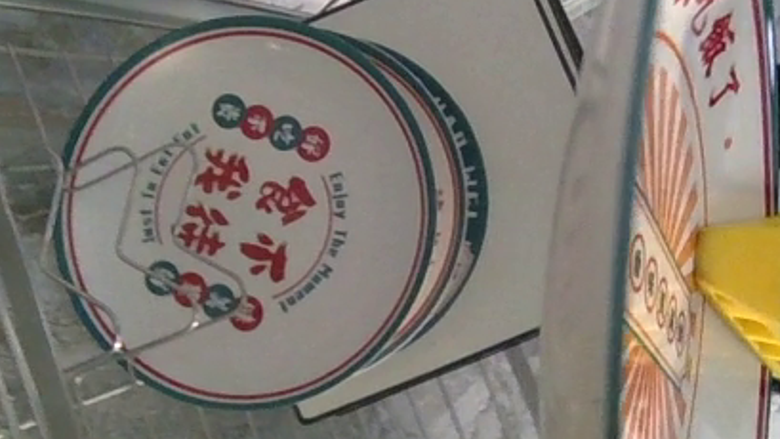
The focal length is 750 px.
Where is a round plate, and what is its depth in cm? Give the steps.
Location: (245, 229)
Edge pixels: (229, 406), (264, 20)
Span in the image = √((264 - 229)² + (406 - 20)²) = 388 px
Real span ≈ 17.9 cm
Distance from the camera = focal length × real span / span in the image = 750 × 17.9 / 388 = 34.6 cm
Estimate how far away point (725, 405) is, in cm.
23.3
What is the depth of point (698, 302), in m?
0.220
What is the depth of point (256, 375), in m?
0.343
